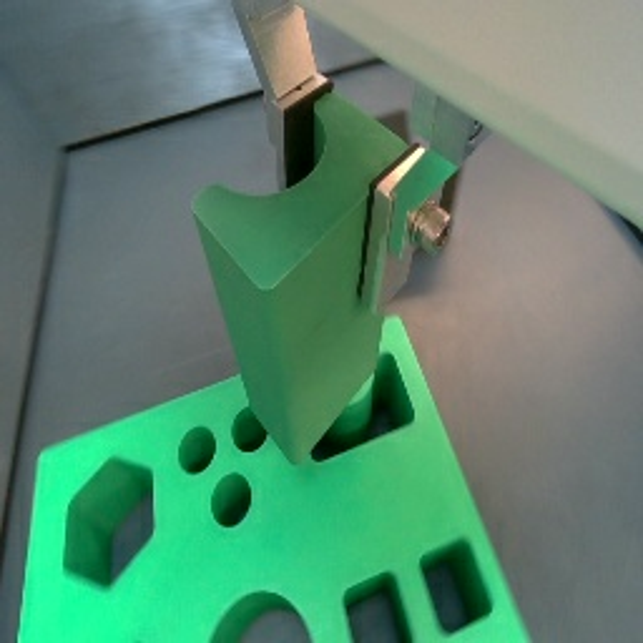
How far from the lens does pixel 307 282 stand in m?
0.111

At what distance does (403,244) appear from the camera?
114 mm

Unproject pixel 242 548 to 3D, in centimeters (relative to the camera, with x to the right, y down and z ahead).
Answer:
(-3.6, 8.6, 20.0)

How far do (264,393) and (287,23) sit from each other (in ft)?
0.314

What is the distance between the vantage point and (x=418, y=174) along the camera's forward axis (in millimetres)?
110

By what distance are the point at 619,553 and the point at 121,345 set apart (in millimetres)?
363

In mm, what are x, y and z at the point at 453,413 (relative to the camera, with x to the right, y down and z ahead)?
(98, 47, 276)

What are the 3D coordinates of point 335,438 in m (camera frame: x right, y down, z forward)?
(0.014, 0.056, 0.258)

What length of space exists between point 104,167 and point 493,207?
410 millimetres

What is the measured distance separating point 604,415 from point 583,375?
0.080 ft

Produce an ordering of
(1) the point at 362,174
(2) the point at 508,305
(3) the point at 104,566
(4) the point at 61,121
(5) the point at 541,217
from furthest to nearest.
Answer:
(4) the point at 61,121
(5) the point at 541,217
(2) the point at 508,305
(3) the point at 104,566
(1) the point at 362,174

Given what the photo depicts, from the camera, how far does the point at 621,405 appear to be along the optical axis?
26.9 cm

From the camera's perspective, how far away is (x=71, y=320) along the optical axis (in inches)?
13.39

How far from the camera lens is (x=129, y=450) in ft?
0.749

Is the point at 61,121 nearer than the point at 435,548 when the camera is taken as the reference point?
No

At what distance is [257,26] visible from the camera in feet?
0.375

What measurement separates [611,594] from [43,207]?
52.9 cm

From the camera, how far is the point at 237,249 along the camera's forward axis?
0.106 m

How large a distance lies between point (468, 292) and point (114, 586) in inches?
11.22

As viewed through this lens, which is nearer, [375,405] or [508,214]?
[375,405]

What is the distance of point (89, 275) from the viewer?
0.363 m

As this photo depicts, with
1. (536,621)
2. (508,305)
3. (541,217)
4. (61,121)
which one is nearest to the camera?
(536,621)

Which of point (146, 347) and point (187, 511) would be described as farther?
point (146, 347)
